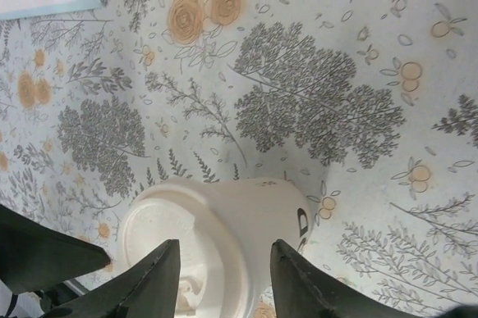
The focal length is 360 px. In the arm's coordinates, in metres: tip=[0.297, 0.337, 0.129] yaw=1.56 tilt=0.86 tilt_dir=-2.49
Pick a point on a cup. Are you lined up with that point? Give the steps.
Cup: at (226, 217)
Where the gripper would land if it went straight down: (243, 234)
Error right in the picture: about -0.009 m
Error up in the picture: about 0.006 m
Picture right, in the arm's axes = (cos(yaw), sin(yaw)) = (cos(1.56), sin(1.56)) = (0.011, 1.000)
Picture up, in the arm's axes = (-sin(yaw), cos(yaw)) = (-1.000, 0.011)
Move = error right * picture right + error up * picture up = -0.009 * (0.011, 1.000) + 0.006 * (-1.000, 0.011) = (-0.006, -0.009) m
Target = tip + move = (0.297, 0.337) + (-0.006, -0.009) = (0.291, 0.328) m
Length of the move = sqrt((-0.006)^2 + (-0.009)^2) = 0.011 m
Lined up (within 0.02 m)? 0.011 < 0.02, so yes
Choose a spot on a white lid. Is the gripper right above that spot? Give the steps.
White lid: at (167, 216)
Where the gripper would land if it went straight down: (243, 234)
Error right in the picture: about -0.037 m
Error up in the picture: about 0.005 m
Picture right, in the arm's axes = (cos(yaw), sin(yaw)) = (cos(1.56), sin(1.56)) = (0.011, 1.000)
Picture up, in the arm's axes = (-sin(yaw), cos(yaw)) = (-1.000, 0.011)
Move = error right * picture right + error up * picture up = -0.037 * (0.011, 1.000) + 0.005 * (-1.000, 0.011) = (-0.005, -0.037) m
Target = tip + move = (0.297, 0.337) + (-0.005, -0.037) = (0.292, 0.300) m
Length of the move = sqrt((-0.005)^2 + (-0.037)^2) = 0.037 m
Lined up (within 0.02 m)? 0.037 >= 0.02, so no
